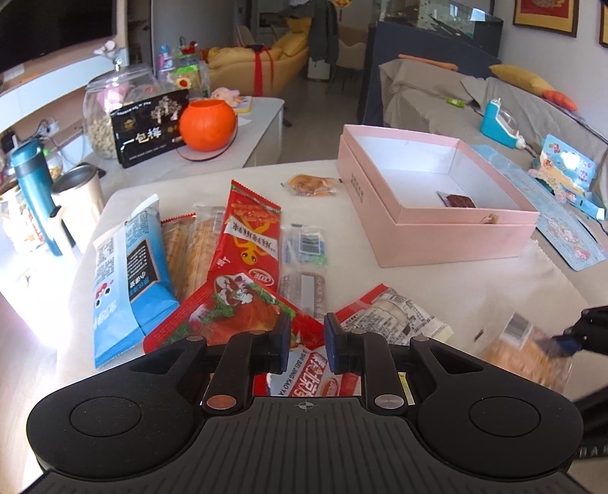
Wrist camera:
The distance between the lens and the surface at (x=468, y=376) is 6.2 centimeters.
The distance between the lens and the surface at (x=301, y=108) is 236.2 centimeters.
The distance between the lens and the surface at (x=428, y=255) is 25.3 centimeters.
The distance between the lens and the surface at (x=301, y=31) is 154.1 centimeters.
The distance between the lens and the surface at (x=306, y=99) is 264.9 centimeters.
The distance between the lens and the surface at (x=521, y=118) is 105.6 centimeters.
